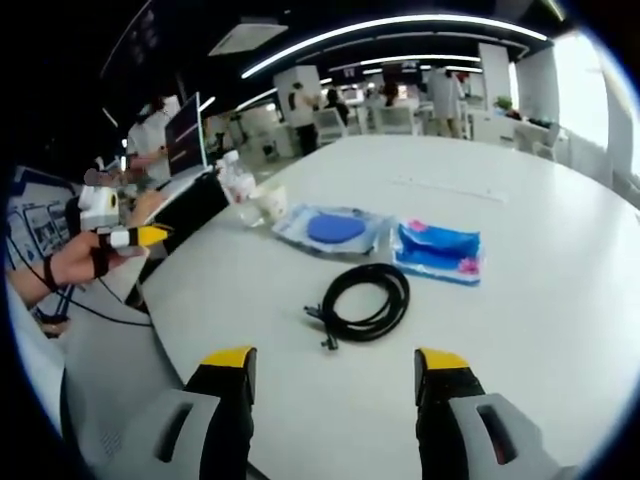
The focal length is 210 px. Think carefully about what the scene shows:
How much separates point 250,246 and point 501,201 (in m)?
0.542

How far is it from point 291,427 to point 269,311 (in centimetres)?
15.6

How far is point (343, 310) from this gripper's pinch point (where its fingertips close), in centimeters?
12.1

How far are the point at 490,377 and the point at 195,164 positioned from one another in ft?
2.522

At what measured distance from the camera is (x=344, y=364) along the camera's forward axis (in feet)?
0.636

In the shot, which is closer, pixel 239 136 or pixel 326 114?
pixel 326 114

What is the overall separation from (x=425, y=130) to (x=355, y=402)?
3.155 m

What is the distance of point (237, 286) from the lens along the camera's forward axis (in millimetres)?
319

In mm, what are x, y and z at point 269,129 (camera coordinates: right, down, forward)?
(-1205, -2388, 3628)

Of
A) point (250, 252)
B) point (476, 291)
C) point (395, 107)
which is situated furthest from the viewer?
point (395, 107)

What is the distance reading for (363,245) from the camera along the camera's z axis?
12.27 inches

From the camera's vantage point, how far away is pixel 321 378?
186 mm

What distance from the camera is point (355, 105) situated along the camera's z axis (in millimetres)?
2851

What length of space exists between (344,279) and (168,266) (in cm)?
47.0

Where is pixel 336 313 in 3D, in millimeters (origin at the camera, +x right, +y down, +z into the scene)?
(7, 73, 232)

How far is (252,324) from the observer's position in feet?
0.840

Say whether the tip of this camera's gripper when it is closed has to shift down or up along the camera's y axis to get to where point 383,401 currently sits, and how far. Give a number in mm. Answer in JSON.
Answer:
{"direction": "down", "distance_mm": 86}

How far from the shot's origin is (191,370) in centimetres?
20.8

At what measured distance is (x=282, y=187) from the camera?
39.2cm

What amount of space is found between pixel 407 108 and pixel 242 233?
2.552 m

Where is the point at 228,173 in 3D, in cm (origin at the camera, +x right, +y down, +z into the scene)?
(-21.3, -15.9, 38.9)

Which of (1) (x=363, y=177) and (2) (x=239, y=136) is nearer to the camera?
(1) (x=363, y=177)

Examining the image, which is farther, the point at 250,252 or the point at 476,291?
the point at 250,252

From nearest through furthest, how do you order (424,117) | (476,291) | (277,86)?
(476,291), (424,117), (277,86)

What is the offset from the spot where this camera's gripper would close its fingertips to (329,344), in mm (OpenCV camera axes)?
(-12, 44, 77)

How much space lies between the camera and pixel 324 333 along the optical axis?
22.8 cm

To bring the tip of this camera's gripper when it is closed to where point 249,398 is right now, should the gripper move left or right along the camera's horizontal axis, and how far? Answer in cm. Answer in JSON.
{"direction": "left", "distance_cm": 4.9}
